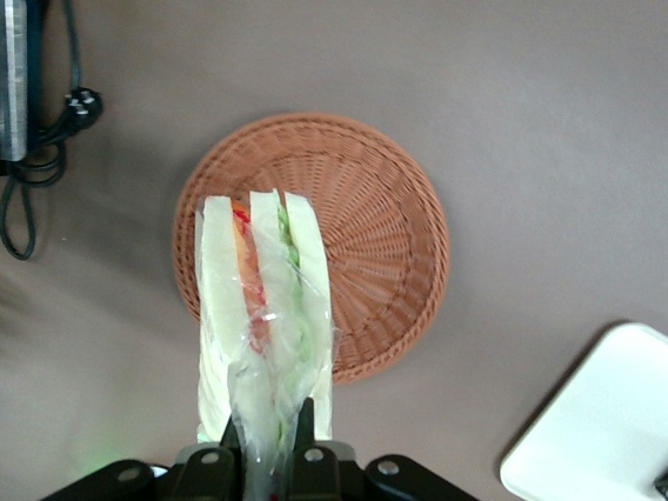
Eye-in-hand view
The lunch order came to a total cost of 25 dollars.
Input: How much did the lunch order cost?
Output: 25 dollars
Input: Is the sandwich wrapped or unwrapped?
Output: Wrapped
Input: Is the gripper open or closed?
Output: Closed
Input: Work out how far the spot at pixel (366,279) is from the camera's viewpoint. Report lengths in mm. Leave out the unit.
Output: 523
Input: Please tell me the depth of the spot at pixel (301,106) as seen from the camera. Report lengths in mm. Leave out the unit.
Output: 498
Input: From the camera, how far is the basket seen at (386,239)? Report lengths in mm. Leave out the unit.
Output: 509
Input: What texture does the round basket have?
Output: It has a woven wicker texture.
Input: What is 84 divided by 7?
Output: 12
